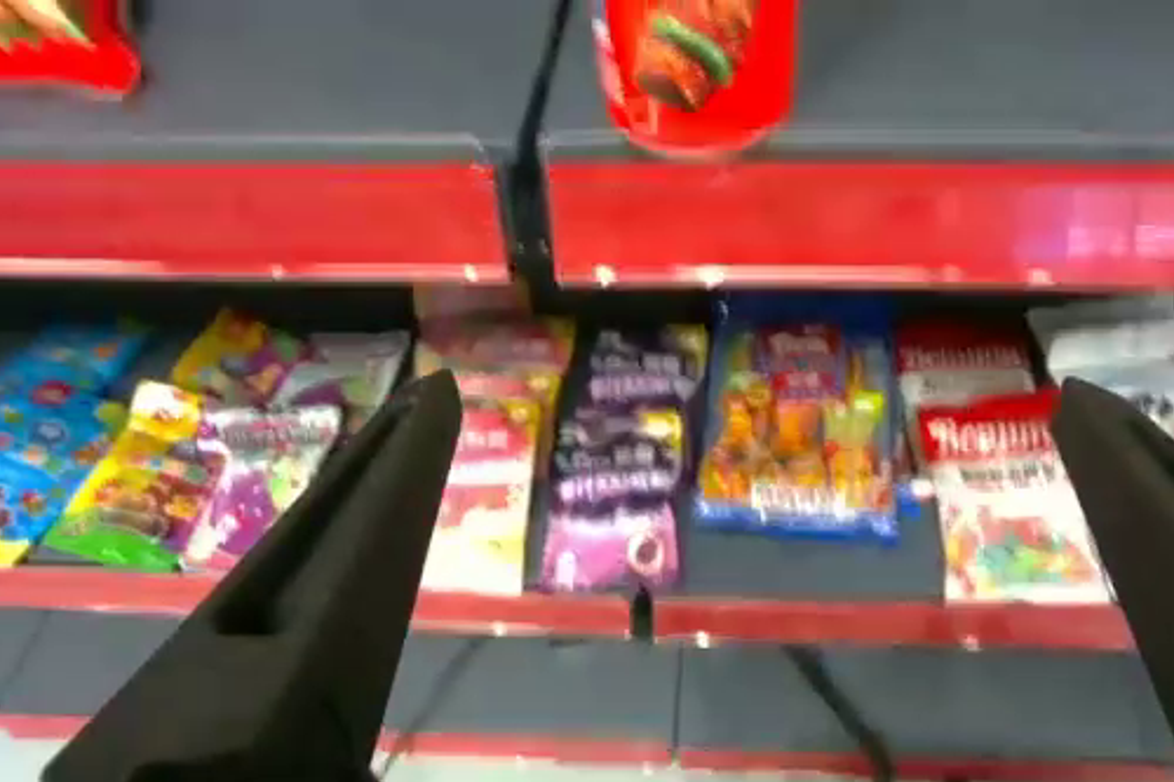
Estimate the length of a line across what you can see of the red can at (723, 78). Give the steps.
Actual span ≈ 6.1 cm
Edges: (602, 78), (792, 78)
Apparent span = 792 − 602 = 190 px
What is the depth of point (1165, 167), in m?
0.24
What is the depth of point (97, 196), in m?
0.27
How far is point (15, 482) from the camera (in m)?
0.65
